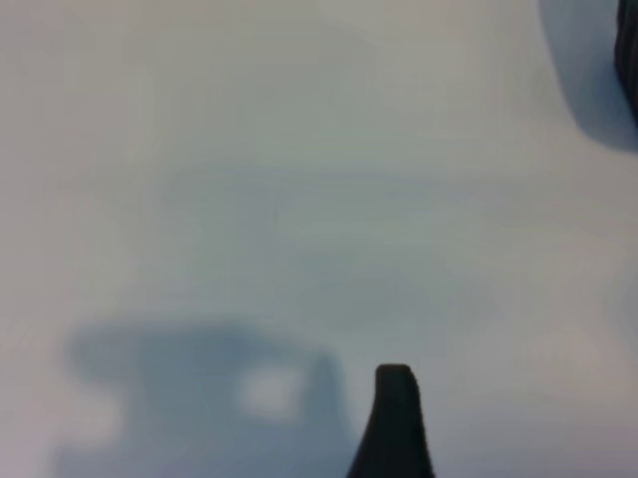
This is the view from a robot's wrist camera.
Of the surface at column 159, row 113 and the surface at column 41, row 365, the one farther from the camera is the surface at column 159, row 113.
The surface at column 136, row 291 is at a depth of 34.7 centimetres.
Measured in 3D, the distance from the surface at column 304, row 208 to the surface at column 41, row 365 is 19.8 centimetres.
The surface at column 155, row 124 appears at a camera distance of 39.2 centimetres.
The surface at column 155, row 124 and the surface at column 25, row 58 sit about 12.0 centimetres from each other.
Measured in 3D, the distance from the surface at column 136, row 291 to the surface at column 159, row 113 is 13.9 centimetres.
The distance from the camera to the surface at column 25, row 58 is 40.7 centimetres.
